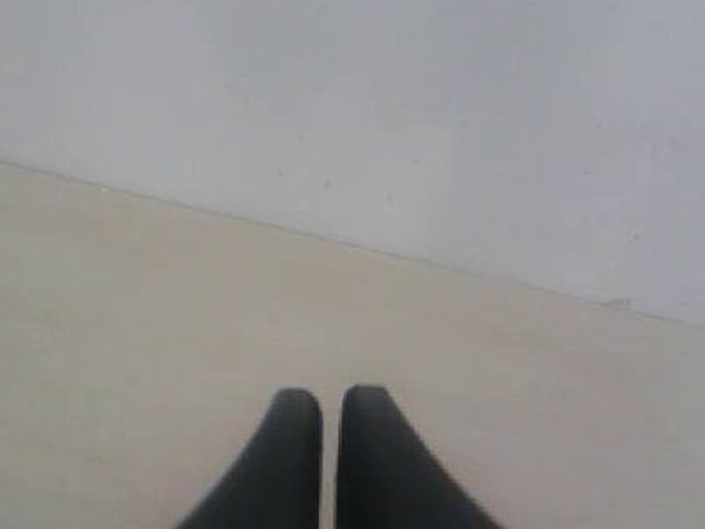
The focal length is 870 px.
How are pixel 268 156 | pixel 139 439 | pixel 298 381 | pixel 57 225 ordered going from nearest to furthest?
pixel 139 439
pixel 298 381
pixel 57 225
pixel 268 156

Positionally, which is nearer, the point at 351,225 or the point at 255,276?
the point at 255,276

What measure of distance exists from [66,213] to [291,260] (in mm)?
169

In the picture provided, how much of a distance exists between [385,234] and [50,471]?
370 mm

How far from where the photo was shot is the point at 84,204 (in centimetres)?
65.3

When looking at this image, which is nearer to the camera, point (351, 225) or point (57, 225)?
point (57, 225)

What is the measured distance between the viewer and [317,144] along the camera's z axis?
67.0 cm

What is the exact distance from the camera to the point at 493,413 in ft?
1.830

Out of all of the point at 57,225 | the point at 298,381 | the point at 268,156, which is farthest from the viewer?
the point at 268,156

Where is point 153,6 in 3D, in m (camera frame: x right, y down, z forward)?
(-0.140, -0.182, 0.611)

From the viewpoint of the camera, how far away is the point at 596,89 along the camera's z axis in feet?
2.149

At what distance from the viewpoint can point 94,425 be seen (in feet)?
1.450

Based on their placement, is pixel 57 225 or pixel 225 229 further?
pixel 225 229

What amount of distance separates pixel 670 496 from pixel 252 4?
1.389 feet

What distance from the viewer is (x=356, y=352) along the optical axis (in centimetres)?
57.5

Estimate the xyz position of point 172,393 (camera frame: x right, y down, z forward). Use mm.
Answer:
(-100, 72, 483)

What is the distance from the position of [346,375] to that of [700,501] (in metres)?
0.227

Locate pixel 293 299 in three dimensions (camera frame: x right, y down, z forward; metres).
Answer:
(-0.042, 0.025, 0.616)

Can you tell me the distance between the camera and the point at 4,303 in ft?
1.685

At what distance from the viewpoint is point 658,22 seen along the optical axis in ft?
2.069

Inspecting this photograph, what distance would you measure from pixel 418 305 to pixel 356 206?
0.098 m

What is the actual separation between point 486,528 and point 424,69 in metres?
0.587

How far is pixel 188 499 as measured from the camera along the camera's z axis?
415 mm
